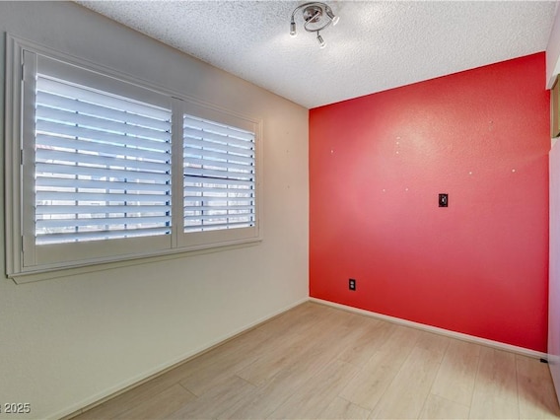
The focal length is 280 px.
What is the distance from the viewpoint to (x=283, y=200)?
3.09m

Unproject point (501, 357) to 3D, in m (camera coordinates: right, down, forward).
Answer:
(1.74, 1.16, 2.13)

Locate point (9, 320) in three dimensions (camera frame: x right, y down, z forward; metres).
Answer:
(-1.36, 0.56, 1.46)

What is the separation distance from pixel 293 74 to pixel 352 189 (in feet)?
4.39

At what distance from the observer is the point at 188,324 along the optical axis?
2214mm

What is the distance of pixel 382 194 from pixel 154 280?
7.29 feet

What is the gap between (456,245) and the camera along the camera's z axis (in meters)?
2.44

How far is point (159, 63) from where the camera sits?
2.03 m

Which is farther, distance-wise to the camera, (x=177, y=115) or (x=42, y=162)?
(x=177, y=115)

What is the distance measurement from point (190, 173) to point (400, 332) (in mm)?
2364

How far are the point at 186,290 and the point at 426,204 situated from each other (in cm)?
225

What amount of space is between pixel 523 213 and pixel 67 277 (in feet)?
10.5

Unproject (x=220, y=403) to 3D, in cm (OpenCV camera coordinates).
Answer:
(-36, 118, 172)

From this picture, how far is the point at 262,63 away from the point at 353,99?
3.94ft

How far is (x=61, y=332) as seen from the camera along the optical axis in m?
1.62

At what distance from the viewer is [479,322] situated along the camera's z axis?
234cm

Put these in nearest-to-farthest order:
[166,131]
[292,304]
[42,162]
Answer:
[42,162] < [166,131] < [292,304]

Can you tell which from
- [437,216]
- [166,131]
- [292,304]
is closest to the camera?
[166,131]

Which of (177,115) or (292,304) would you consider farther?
(292,304)

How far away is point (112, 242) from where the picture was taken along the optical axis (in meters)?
1.80

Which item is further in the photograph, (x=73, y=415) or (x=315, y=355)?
(x=315, y=355)

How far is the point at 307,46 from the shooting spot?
2.03 meters

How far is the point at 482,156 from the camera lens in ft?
7.55
